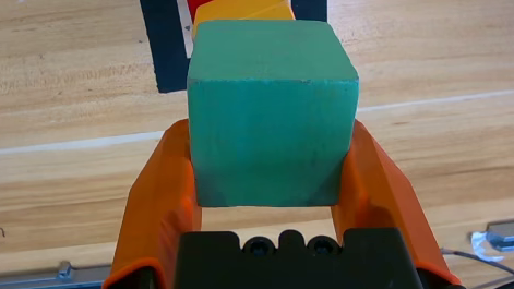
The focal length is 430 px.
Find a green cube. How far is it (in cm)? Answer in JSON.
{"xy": [273, 112], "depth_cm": 10.1}
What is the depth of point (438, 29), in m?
0.246
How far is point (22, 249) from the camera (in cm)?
32.0
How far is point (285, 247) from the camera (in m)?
0.083
